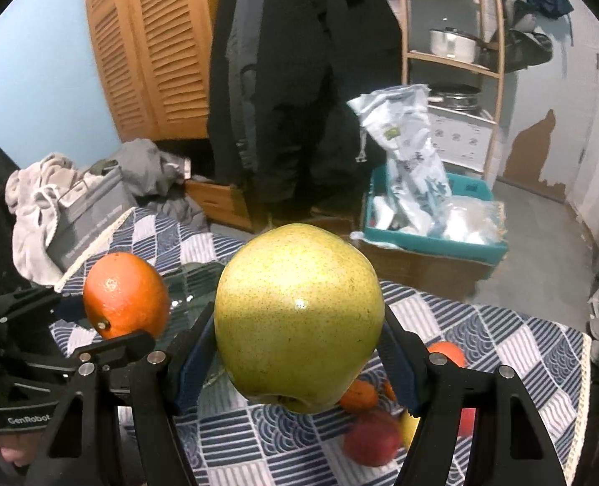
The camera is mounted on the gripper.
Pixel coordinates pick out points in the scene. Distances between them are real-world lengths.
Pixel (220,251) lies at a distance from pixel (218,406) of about 11.4in.
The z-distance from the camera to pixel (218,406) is 10.6in.
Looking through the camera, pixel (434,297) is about 13.8in away.
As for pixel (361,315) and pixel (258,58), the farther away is pixel (258,58).
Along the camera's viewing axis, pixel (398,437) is 7.8in out.
